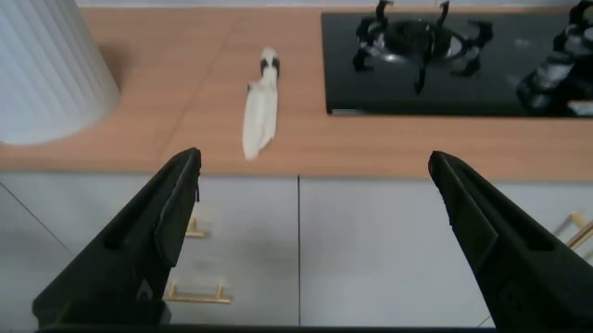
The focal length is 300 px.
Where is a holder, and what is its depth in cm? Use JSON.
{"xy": [47, 68], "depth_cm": 32.8}
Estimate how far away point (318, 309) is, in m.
0.653
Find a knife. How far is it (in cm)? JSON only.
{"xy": [261, 104], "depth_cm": 37.8}
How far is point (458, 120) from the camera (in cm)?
37.4
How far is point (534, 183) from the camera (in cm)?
31.6
